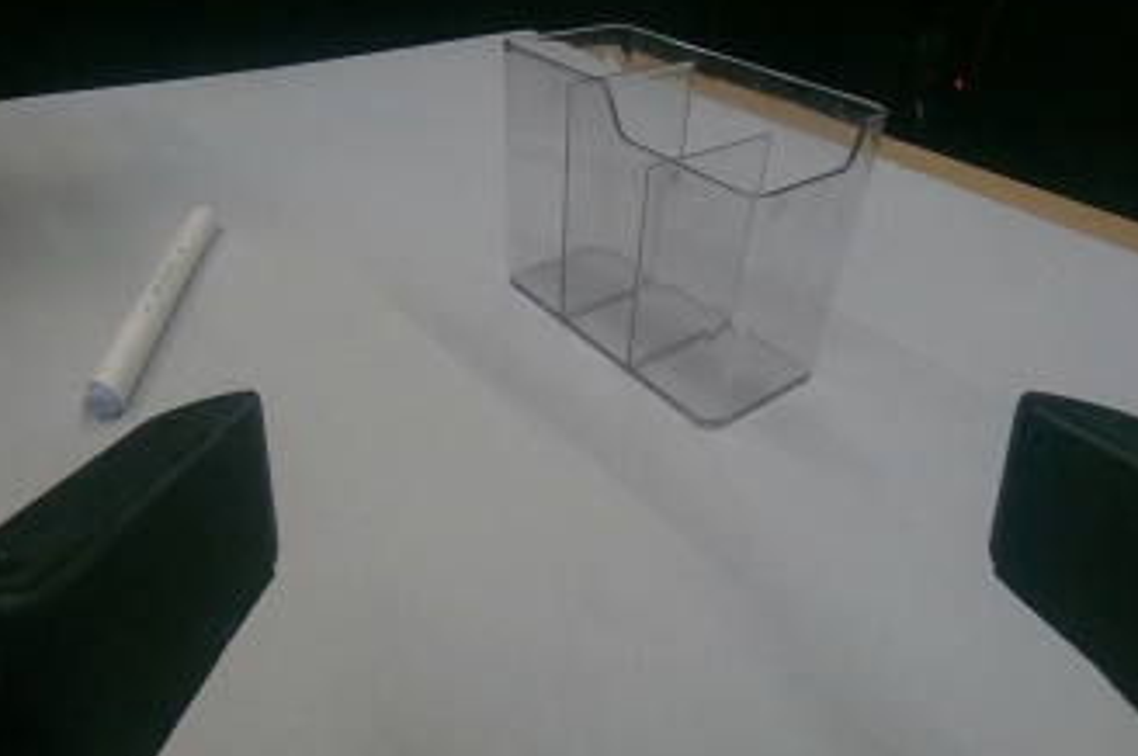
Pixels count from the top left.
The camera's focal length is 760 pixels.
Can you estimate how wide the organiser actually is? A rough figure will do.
0.13 m
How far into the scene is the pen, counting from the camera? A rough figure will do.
0.29 m
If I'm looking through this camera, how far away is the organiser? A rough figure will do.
0.22 m
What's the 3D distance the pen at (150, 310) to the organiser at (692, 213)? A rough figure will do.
0.21 m
